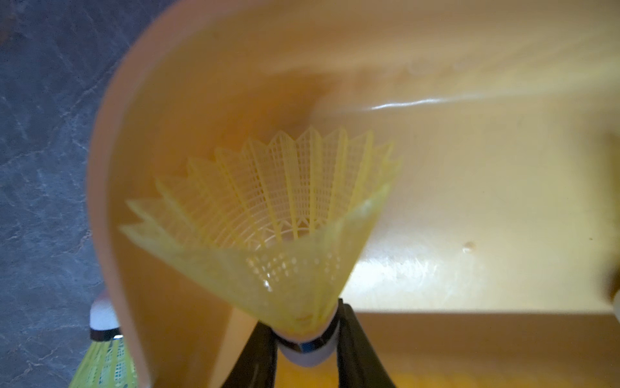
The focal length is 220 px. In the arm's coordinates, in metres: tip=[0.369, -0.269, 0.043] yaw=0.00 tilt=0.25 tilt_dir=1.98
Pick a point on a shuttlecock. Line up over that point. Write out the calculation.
Shuttlecock: pixel (106, 369)
Going straight down, the gripper lands at: (307, 316)
Gap right in the picture ≈ -0.107 m
Gap up in the picture ≈ -0.041 m
Picture right, in the arm's axes = (cos(yaw), sin(yaw)) = (cos(0.00), sin(0.00)) = (1.000, 0.000)
Picture up, in the arm's axes = (-sin(yaw), cos(yaw)) = (0.000, 1.000)
Move = gap right × picture right + gap up × picture up = -0.107 × (1.000, 0.000) + (-0.041) × (0.000, 1.000) = (-0.107, -0.041) m
Goal = tip + move = (0.369, -0.269) + (-0.107, -0.041) = (0.262, -0.310) m
Distance to move = √((-0.107)² + (-0.041)²) = 0.115 m
Lined up to begin with (within 0.02 m)? 0.115 ≥ 0.02, so no
